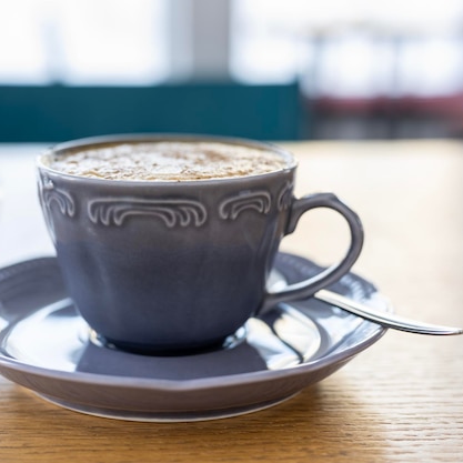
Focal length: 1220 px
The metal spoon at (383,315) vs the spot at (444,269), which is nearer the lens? the metal spoon at (383,315)
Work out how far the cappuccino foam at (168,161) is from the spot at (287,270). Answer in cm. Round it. 9 centimeters
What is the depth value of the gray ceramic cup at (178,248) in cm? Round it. 40 centimeters
